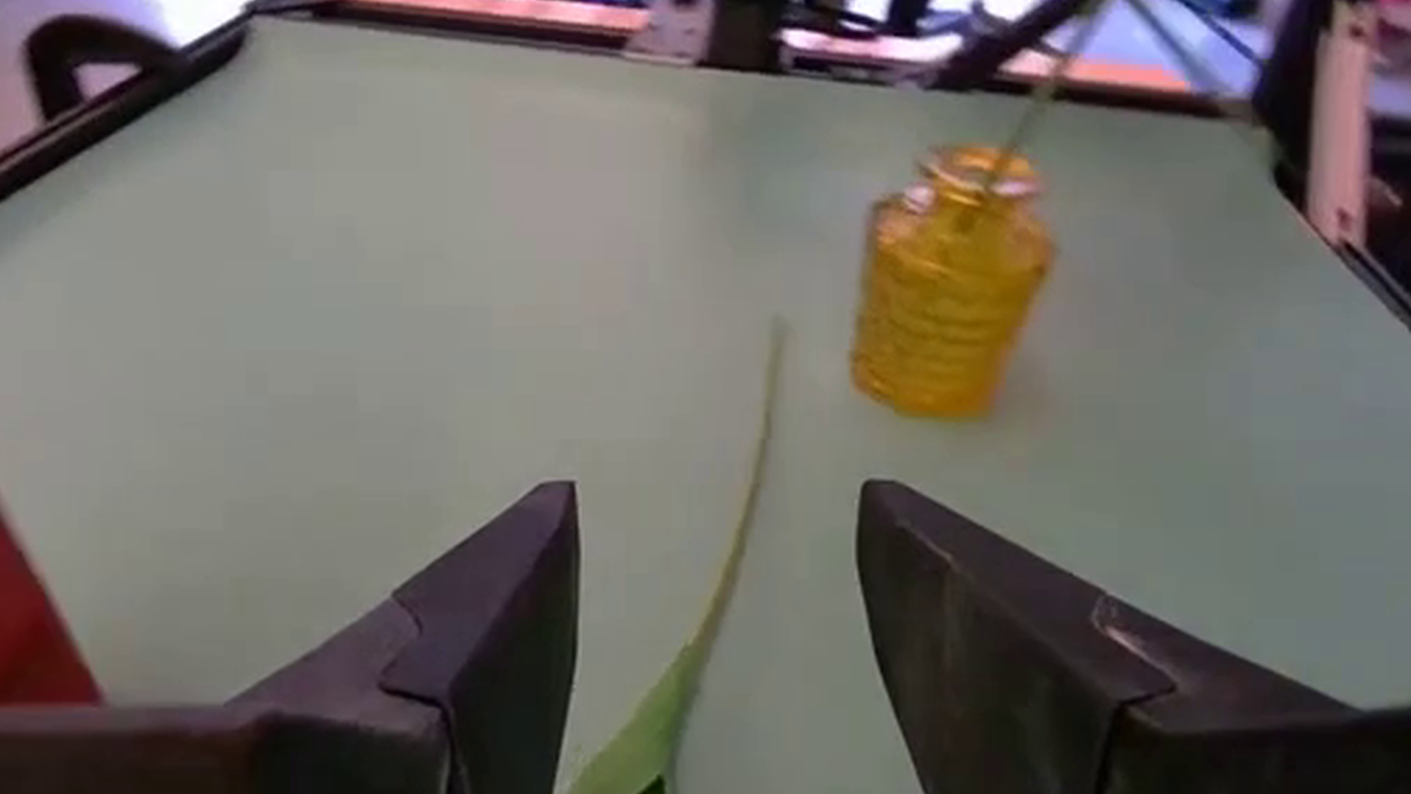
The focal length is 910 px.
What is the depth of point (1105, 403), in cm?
39.0
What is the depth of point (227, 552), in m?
0.297
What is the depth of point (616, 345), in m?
0.401
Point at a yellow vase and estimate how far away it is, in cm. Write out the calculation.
Location: (945, 292)
Edges: (939, 413), (972, 150)
Size in the image = √((972 − 939)² + (413 − 150)²) = 265 px
Real size ≈ 10.5 cm
Depth = focal length × real size ÷ size in the image = 910 × 10.5 ÷ 265 = 36.1 cm
